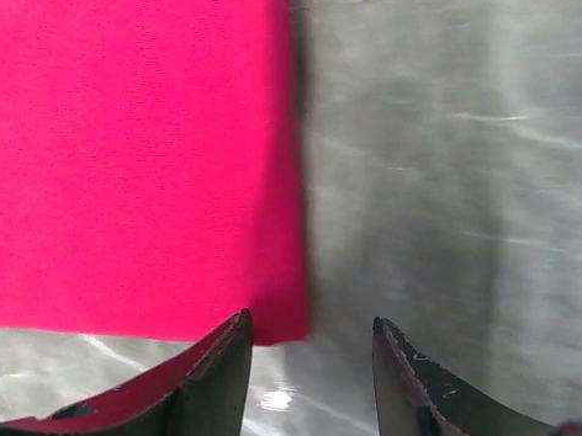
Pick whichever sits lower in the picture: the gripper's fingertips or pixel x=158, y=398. pixel x=158, y=398
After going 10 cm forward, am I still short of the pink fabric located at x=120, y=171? no
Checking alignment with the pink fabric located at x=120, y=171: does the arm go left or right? left
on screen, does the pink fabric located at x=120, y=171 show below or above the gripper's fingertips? above
